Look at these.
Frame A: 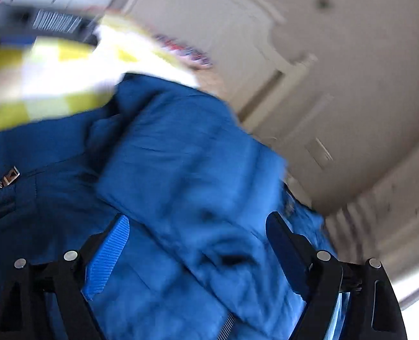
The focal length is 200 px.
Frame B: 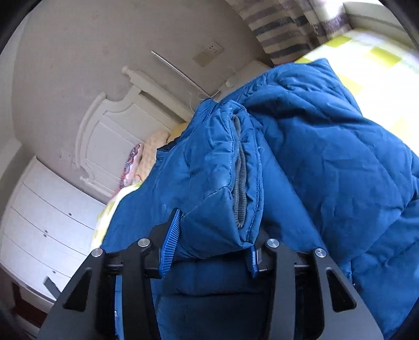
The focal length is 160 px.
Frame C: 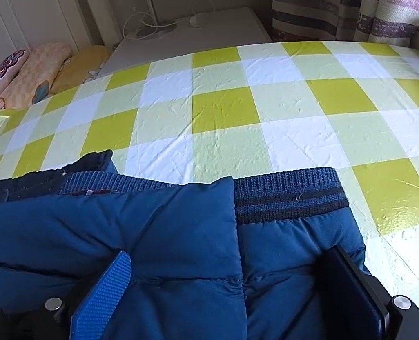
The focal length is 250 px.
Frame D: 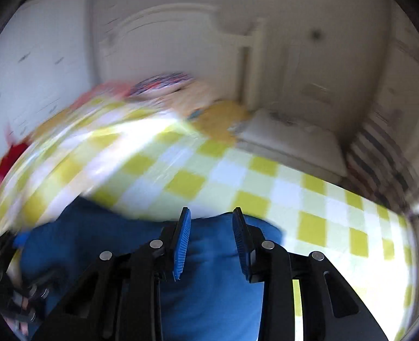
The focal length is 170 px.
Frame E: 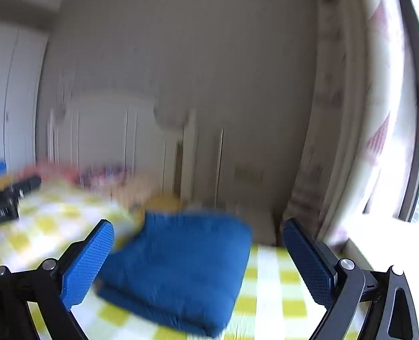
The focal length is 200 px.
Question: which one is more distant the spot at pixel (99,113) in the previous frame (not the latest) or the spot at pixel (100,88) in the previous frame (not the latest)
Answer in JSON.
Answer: {"estimate": "spot at pixel (100,88) in the previous frame (not the latest)"}

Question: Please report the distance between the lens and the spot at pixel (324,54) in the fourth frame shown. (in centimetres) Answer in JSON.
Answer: {"estimate_cm": 56.0}

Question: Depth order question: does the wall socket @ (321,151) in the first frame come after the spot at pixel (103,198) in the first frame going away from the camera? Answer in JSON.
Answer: {"estimate": true}

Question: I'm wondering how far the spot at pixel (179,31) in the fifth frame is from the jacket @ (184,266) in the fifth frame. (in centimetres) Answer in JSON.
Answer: {"estimate_cm": 142.2}

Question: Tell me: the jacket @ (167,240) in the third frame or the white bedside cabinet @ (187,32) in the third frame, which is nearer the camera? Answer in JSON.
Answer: {"estimate": "jacket"}

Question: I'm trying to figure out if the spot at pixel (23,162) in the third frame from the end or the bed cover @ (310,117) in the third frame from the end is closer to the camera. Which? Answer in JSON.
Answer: {"estimate": "bed cover @ (310,117) in the third frame from the end"}

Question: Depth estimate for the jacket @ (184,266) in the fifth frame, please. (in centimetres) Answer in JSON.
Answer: {"estimate_cm": 33.2}

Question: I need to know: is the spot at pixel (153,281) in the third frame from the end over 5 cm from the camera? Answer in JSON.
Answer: {"estimate": true}

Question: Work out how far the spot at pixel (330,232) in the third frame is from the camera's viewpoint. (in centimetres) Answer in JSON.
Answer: {"estimate_cm": 10.2}

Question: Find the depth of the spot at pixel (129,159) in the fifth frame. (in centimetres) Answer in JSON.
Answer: {"estimate_cm": 139.5}

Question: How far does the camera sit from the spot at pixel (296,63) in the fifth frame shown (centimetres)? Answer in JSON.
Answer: {"estimate_cm": 106.7}

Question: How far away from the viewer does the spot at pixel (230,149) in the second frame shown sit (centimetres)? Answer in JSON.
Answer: {"estimate_cm": 9.9}

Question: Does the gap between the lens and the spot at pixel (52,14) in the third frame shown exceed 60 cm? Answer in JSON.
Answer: {"estimate": true}

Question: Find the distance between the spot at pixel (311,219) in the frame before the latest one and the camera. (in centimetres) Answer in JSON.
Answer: {"estimate_cm": 22.6}

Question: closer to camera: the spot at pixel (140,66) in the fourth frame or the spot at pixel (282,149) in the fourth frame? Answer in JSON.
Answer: {"estimate": "spot at pixel (282,149) in the fourth frame"}

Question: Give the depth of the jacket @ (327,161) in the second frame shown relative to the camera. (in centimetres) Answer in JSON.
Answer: {"estimate_cm": 7.8}

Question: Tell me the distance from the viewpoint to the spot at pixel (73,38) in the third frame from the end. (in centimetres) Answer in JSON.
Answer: {"estimate_cm": 83.9}

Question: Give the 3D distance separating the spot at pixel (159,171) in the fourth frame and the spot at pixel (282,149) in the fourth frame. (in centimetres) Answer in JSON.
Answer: {"estimate_cm": 51.9}

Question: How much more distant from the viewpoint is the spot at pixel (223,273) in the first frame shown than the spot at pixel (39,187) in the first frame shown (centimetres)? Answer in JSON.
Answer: {"estimate_cm": 4.5}

